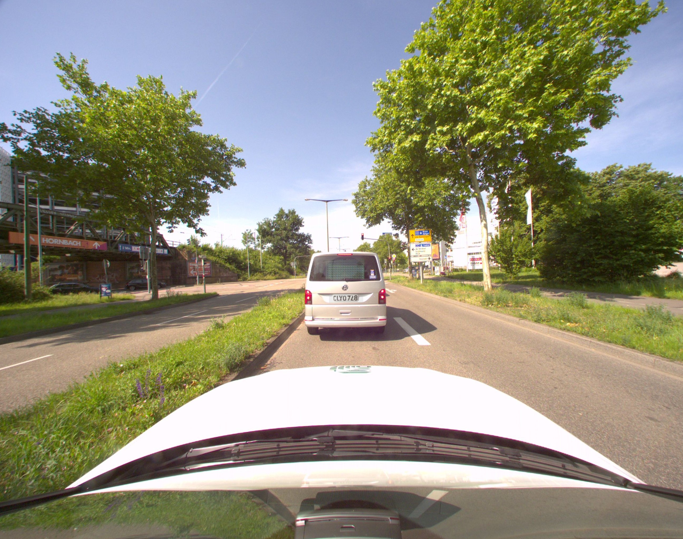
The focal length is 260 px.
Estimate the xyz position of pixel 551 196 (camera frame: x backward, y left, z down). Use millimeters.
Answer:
(-11581, -9632, -3282)

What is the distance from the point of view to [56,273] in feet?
122

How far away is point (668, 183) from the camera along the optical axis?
5242 cm

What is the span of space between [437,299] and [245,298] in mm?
11881

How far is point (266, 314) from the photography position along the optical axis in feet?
24.3

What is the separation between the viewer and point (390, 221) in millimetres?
30190

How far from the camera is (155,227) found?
15.4 meters

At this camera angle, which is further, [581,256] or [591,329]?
[581,256]

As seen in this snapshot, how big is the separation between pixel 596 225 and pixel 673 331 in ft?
38.7

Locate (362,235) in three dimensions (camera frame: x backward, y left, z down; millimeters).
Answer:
(-31661, -2587, -4194)

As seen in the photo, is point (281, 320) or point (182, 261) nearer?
point (281, 320)

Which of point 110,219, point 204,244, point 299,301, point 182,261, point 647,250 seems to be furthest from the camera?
point 204,244

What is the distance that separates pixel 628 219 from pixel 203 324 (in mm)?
19663

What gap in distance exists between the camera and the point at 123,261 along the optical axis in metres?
42.3

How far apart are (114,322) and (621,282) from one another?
22608 millimetres

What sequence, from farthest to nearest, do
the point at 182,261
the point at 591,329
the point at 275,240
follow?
the point at 275,240 → the point at 182,261 → the point at 591,329

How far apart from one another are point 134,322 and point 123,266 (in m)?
41.3

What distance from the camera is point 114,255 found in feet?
130

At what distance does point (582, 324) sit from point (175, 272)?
170 feet

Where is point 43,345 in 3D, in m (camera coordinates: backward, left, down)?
(-6.67, 7.53, 1.90)

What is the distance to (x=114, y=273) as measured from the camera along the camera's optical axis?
40.6 m

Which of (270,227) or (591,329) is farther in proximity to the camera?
(270,227)

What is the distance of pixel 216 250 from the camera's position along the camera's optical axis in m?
51.9
